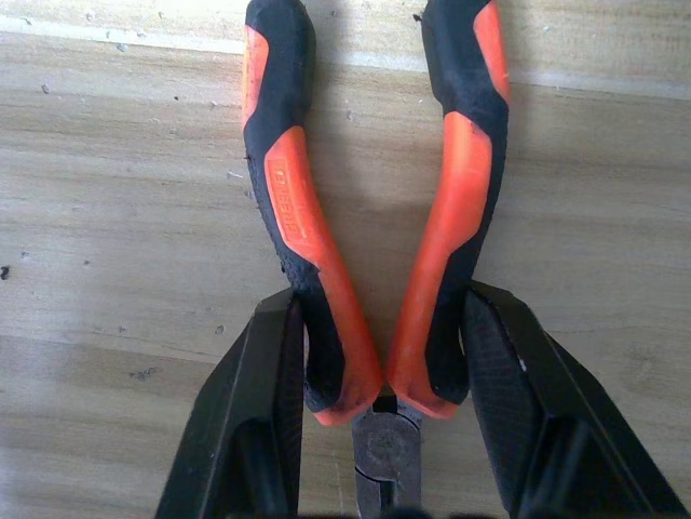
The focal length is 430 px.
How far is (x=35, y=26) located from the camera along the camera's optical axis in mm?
104

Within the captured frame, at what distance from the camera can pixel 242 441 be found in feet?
0.199

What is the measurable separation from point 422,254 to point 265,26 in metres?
0.057

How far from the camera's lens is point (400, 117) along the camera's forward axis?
100 millimetres

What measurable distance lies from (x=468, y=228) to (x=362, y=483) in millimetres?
62

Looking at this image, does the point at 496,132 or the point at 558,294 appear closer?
the point at 496,132

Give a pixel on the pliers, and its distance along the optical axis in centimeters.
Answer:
(308, 222), 9.0 centimeters

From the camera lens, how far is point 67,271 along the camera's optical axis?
0.116 m

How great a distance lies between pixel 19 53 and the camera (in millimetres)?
106

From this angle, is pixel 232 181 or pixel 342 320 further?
pixel 232 181

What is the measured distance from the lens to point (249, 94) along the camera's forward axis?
0.285 ft

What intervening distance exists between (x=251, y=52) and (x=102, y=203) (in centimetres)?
5.8

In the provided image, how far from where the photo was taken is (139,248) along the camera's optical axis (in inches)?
4.45

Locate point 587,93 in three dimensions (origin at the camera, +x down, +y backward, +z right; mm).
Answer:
(-39, -98, 58)

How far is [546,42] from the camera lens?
0.097 metres

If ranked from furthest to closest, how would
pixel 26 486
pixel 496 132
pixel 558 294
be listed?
pixel 26 486
pixel 558 294
pixel 496 132

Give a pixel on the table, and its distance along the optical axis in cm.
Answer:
(109, 216), 11.2 cm

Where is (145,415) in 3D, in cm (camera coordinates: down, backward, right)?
(4.5, -12.3, -5.6)

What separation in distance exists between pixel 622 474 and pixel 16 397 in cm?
15.0
